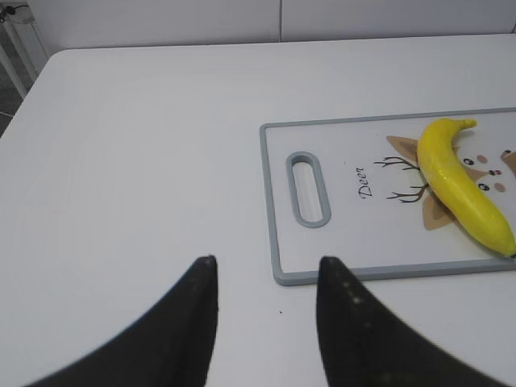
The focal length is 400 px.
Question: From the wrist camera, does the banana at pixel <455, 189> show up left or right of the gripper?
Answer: Right.

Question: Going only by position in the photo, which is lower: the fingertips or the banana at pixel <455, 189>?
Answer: The fingertips.

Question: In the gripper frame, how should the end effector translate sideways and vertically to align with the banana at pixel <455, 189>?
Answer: Right 19.0 cm, down 7.7 cm.

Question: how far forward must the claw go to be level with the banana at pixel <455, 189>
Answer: 26.4 cm.

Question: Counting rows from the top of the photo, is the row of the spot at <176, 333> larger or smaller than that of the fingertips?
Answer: Larger.

